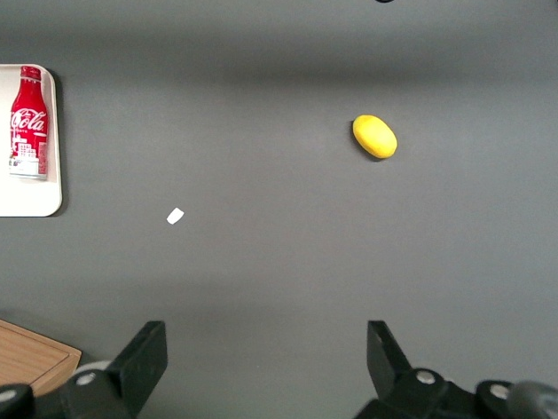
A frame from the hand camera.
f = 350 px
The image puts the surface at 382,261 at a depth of 60 cm.
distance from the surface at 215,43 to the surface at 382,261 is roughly 45 cm
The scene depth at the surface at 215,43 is 56 cm.
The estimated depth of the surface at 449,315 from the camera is 61 cm.
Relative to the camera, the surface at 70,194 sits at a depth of 59 cm.
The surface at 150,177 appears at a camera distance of 58 cm.
